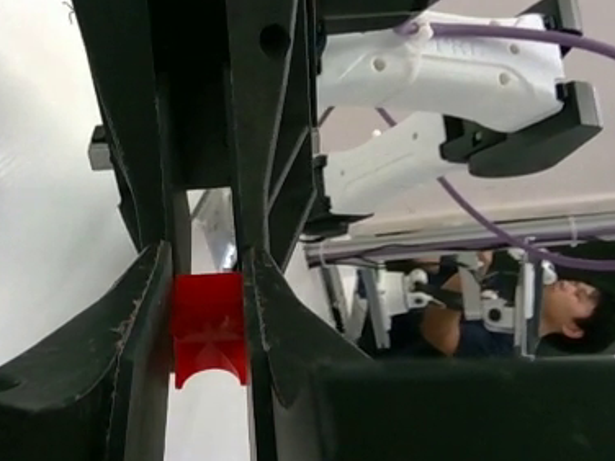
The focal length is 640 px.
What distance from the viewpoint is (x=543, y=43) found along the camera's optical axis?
40.4 cm

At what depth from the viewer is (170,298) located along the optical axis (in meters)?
0.143

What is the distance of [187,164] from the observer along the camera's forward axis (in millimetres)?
210

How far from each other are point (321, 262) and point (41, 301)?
0.745 meters

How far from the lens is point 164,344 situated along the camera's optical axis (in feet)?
0.443

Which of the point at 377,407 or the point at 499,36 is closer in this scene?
the point at 377,407

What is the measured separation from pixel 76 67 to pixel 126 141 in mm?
341

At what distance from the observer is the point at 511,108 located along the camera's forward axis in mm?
419

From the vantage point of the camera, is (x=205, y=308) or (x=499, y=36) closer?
(x=205, y=308)

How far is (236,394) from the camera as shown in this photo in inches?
28.60

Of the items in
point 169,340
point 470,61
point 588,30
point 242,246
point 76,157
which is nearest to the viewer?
point 169,340

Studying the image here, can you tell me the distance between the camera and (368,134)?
1.039 meters

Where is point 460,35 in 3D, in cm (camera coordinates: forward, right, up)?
(38.0, 8.9, 11.5)

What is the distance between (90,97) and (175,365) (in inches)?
15.41

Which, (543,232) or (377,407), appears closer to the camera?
(377,407)

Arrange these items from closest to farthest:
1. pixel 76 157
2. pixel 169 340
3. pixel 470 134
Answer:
pixel 169 340 < pixel 76 157 < pixel 470 134

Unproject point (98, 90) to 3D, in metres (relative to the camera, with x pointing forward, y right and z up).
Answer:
(0.164, -0.056, 0.037)

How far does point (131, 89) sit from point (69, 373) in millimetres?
104

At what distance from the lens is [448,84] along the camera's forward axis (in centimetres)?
38.8

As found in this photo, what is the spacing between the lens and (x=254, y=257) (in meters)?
0.150

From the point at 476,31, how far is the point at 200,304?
29.9cm

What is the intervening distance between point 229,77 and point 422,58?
0.230 m

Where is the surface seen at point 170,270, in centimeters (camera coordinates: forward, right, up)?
(14.7, -3.2, -0.9)
